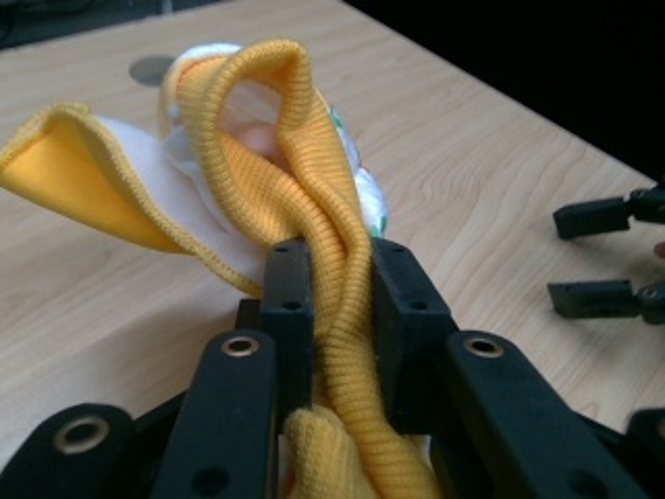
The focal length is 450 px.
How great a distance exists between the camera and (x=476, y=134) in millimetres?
386

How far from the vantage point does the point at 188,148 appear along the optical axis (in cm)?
11.4

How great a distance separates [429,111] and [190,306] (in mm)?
271

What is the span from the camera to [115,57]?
1.185ft

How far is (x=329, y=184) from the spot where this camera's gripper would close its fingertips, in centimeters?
2.4

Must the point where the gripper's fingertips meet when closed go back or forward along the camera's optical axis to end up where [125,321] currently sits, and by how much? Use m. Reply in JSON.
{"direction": "forward", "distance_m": 0.103}

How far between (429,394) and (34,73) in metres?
0.385

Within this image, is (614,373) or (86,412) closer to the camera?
(86,412)

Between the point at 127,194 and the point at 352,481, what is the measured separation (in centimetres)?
9.3

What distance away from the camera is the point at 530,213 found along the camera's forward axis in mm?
334

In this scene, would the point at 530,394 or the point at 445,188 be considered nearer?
the point at 530,394

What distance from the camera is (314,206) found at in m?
0.113

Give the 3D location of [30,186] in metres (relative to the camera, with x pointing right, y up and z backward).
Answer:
(-0.082, 0.017, -0.115)

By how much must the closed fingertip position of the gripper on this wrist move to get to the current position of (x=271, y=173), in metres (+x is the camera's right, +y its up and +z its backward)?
(-0.015, 0.027, -0.004)

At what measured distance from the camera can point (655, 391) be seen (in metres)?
0.258

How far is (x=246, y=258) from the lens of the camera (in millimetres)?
125

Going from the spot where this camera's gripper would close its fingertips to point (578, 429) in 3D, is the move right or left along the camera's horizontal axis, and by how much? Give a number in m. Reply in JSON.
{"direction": "right", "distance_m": 0.030}

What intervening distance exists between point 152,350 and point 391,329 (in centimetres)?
16.5

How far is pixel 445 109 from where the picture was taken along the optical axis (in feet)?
1.321

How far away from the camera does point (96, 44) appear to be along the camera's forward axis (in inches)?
14.47

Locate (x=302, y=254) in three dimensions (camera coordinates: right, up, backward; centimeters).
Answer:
(-0.7, -0.1, -9.8)

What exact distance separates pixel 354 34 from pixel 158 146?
39.2 centimetres

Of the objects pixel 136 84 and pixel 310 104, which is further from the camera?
pixel 136 84

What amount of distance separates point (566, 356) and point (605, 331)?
0.036m

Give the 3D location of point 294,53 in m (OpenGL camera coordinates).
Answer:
(-0.009, 0.046, -0.105)

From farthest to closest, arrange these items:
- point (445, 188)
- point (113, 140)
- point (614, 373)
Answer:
point (445, 188) → point (614, 373) → point (113, 140)

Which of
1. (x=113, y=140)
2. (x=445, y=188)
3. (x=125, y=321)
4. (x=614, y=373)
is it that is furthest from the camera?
(x=445, y=188)
